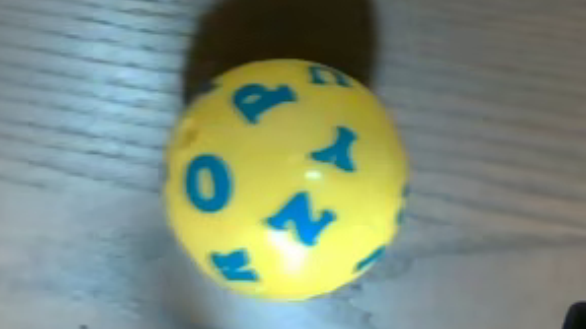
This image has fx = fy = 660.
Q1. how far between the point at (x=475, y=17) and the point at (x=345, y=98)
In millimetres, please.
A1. 64 millimetres

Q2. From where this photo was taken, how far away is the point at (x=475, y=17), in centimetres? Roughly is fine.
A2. Around 20 centimetres.

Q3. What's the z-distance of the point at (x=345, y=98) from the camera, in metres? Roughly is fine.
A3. Around 0.16 metres.

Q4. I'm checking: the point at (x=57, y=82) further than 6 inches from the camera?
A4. Yes.

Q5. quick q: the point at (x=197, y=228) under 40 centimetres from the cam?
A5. Yes.

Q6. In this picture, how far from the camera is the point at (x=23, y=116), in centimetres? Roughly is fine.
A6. I'd say 20 centimetres.

